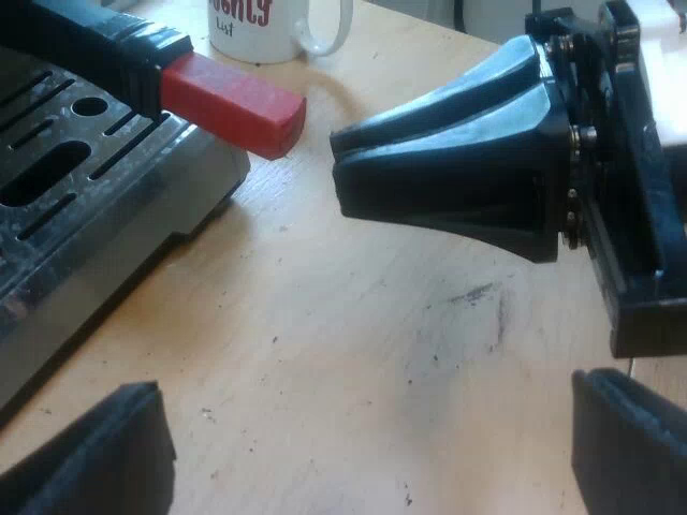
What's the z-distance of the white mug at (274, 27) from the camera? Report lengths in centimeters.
50.2 centimeters
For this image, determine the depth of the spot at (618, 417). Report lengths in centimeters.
10.1 centimeters
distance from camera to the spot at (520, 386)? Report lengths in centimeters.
33.9 centimeters
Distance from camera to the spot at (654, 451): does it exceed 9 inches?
no
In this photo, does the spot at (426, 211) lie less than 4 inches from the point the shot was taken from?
no
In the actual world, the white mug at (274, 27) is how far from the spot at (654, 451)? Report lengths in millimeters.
474 millimeters
